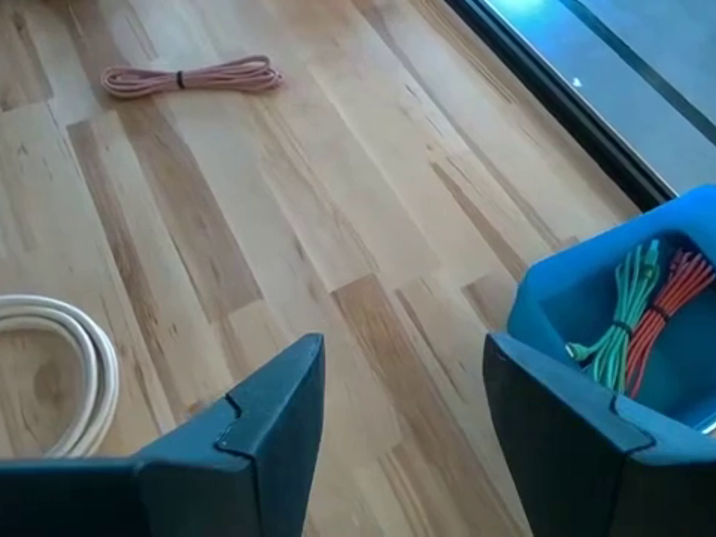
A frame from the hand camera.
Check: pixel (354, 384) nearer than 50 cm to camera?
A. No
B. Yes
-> B. Yes
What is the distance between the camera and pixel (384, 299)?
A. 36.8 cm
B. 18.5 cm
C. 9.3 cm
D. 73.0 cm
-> A. 36.8 cm
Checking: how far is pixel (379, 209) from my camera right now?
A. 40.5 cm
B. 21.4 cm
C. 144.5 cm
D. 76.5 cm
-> A. 40.5 cm
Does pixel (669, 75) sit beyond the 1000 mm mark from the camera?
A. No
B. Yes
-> B. Yes
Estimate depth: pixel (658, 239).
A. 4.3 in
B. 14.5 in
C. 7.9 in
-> B. 14.5 in
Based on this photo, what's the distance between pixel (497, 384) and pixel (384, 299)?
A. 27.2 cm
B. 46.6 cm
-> A. 27.2 cm
